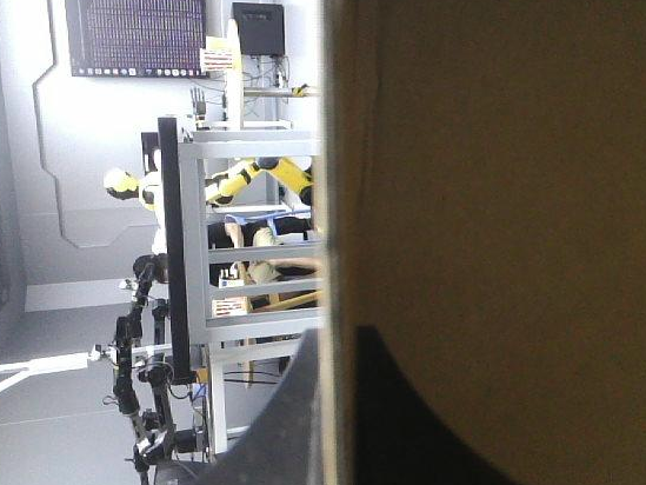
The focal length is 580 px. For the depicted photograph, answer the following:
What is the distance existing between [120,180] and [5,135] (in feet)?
8.41

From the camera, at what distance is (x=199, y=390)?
2.35 metres

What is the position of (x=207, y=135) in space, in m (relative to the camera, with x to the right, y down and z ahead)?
(-0.355, -0.329, 1.790)

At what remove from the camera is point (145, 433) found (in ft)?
7.31

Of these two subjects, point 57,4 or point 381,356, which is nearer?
point 381,356

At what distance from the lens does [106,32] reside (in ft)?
17.26

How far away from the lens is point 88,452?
3999mm

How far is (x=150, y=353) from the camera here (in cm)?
222.5

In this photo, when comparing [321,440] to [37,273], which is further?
[37,273]

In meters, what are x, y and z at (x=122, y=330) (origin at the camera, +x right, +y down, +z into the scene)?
(-0.754, 0.330, 2.242)

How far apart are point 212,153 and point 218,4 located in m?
4.27

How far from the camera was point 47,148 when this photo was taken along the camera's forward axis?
214.37 inches

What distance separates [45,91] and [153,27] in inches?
44.27

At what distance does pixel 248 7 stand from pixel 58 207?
2.60 metres

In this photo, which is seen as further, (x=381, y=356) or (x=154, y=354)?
(x=154, y=354)

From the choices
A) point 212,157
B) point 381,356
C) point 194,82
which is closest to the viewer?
point 381,356

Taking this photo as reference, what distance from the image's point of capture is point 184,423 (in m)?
2.59

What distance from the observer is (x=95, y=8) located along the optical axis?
5.18 metres

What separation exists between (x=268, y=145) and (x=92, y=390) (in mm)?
3585

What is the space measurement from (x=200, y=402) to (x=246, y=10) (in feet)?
12.81

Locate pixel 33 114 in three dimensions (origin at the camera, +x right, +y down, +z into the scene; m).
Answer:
(-2.608, -1.158, 5.313)

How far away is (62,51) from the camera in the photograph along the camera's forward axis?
5.23 m

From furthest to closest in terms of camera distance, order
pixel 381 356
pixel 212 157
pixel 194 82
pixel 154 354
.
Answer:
1. pixel 194 82
2. pixel 154 354
3. pixel 212 157
4. pixel 381 356
